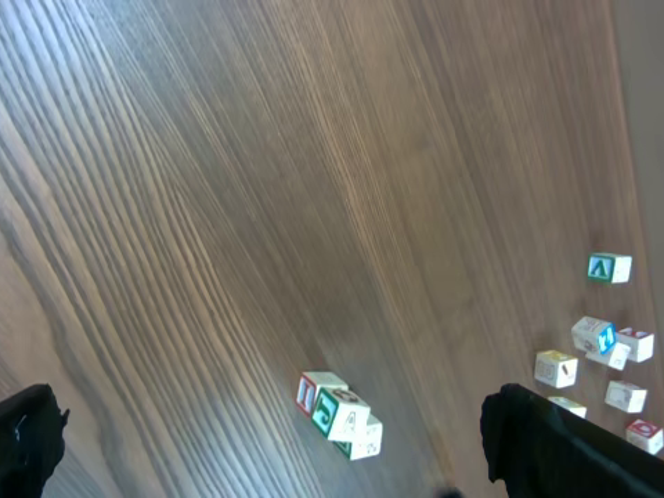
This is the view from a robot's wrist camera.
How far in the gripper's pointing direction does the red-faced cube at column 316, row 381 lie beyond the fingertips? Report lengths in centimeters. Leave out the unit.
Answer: 21.1
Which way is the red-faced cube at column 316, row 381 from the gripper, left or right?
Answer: right
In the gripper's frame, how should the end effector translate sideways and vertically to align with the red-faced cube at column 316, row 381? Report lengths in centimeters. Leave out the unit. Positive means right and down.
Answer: [3.1, 18.5]
